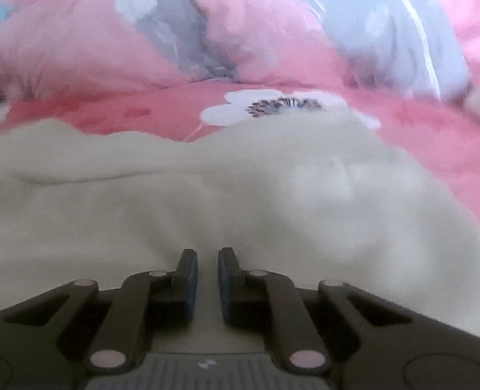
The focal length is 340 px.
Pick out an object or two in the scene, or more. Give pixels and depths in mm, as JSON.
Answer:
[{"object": "garment", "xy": [156, 211], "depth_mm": 164}]

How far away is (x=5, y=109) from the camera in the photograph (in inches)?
20.82

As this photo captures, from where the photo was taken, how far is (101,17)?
1.660ft

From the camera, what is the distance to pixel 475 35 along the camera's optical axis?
0.50 metres

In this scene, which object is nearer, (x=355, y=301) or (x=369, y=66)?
(x=355, y=301)

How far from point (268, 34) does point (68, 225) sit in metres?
0.47

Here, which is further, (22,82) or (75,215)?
(22,82)

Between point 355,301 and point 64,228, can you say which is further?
point 64,228

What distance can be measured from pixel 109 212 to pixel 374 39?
0.51 m

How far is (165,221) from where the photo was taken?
157 mm

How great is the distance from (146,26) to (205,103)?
0.19m

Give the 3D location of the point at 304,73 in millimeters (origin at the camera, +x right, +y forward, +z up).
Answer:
(117, 564, 212)

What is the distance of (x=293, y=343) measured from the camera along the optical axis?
63mm

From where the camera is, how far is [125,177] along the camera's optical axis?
18.7 centimetres

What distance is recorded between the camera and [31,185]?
0.19 m

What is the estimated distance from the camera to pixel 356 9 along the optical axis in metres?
0.47

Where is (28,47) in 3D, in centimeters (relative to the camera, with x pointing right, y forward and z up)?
(-38.2, 49.0, 27.1)

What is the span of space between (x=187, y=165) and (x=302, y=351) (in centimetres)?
15.0
